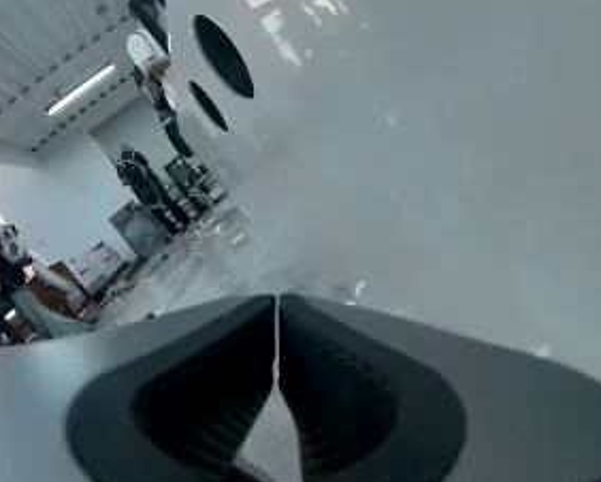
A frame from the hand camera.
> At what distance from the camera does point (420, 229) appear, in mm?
roughly 259 mm
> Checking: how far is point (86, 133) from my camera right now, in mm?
roughly 4054 mm
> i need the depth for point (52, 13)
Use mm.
roughly 2323 mm
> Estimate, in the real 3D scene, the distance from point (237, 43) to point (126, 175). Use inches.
roughly 188.8 in
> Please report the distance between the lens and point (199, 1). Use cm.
roughly 23.3 cm
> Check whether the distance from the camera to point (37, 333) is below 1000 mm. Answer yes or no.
no
